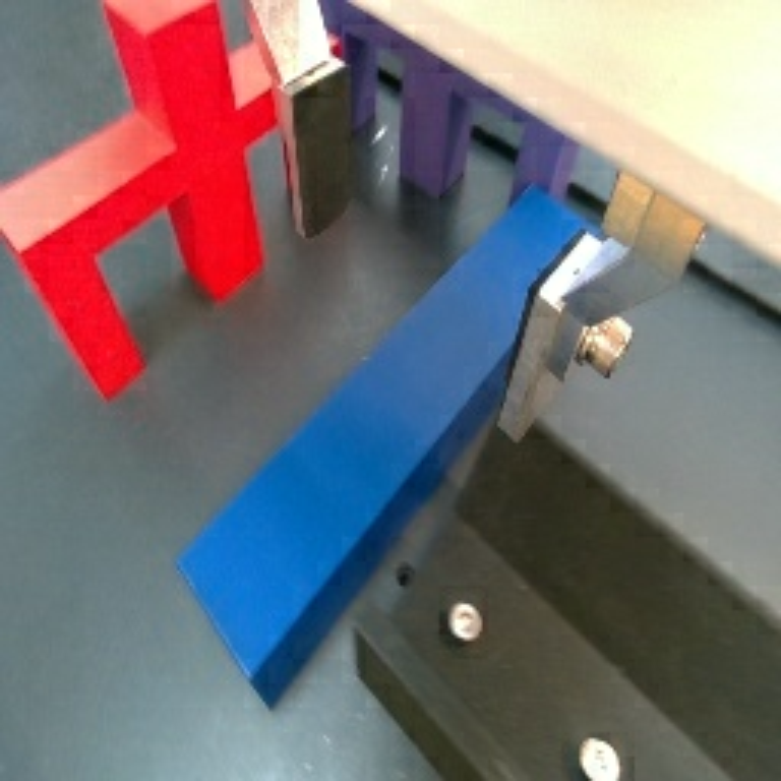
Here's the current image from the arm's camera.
The breadth of the long plain blue rectangular bar is about 0.048 m.
The estimated length of the long plain blue rectangular bar is 0.195 m.
By my estimate, the long plain blue rectangular bar is 0.147 m from the camera.
